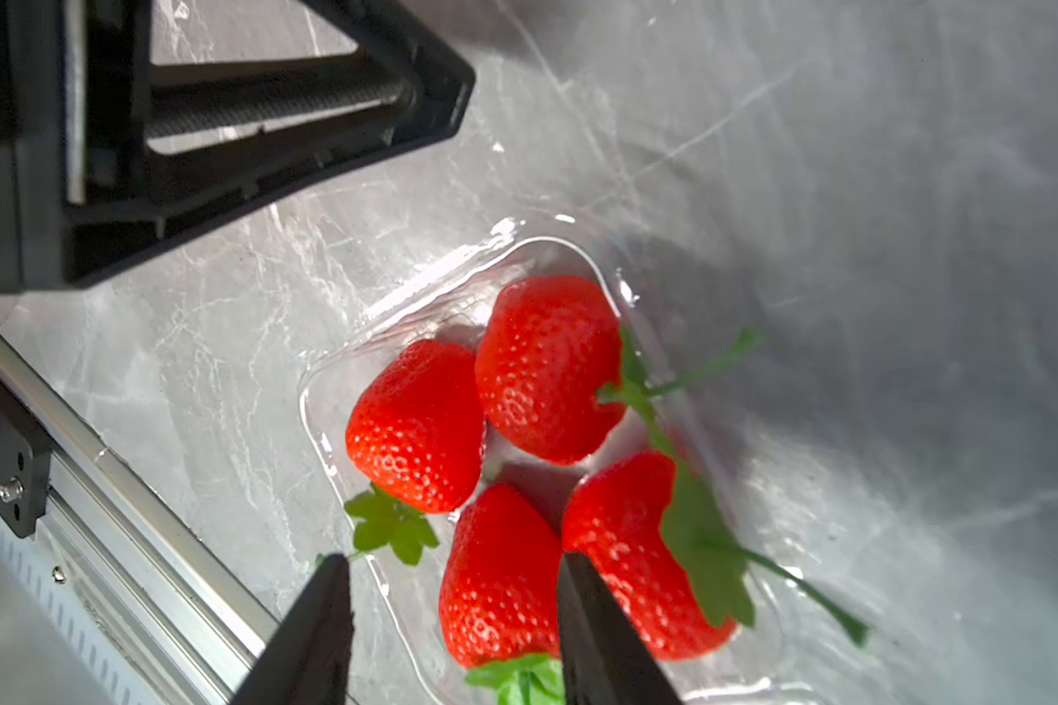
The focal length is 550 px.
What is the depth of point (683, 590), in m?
0.11
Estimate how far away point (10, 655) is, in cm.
36.3
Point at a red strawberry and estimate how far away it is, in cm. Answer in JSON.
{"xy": [549, 356], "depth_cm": 11.7}
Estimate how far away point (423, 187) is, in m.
0.16
